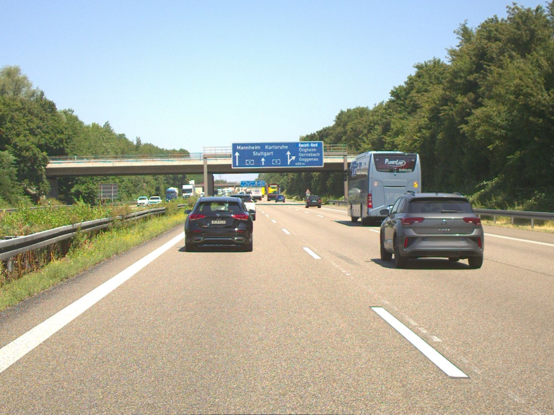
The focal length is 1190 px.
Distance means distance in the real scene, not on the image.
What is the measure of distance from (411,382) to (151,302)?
24.6 feet

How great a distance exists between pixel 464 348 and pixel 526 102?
5940 cm

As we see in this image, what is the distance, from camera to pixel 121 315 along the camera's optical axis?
1479 centimetres

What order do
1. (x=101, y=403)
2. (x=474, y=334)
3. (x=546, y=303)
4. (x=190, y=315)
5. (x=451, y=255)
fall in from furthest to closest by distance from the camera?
1. (x=451, y=255)
2. (x=546, y=303)
3. (x=190, y=315)
4. (x=474, y=334)
5. (x=101, y=403)

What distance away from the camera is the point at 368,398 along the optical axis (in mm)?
8941

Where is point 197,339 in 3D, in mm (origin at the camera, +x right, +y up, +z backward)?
(-837, -1374, -12447)

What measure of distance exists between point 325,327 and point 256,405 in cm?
511

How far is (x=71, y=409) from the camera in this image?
27.4 ft

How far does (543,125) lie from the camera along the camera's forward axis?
67652 mm

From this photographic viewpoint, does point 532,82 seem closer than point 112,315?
No

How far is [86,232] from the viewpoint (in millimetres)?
29105

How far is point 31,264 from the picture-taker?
71.1 ft

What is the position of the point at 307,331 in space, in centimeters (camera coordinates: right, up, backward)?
(34, -137, -1317)

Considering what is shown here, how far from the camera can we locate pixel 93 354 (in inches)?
441

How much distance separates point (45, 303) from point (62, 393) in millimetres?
7592

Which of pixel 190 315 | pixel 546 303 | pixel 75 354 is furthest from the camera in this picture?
pixel 546 303

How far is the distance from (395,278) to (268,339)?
9.18 meters

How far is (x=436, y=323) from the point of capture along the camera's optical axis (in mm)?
14181

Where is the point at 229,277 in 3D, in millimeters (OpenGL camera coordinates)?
(-867, -1265, -21694)

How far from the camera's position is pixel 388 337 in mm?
12741

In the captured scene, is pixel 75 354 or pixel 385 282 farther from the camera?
pixel 385 282

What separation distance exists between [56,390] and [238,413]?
1729 mm

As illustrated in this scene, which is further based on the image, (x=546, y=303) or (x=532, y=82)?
(x=532, y=82)
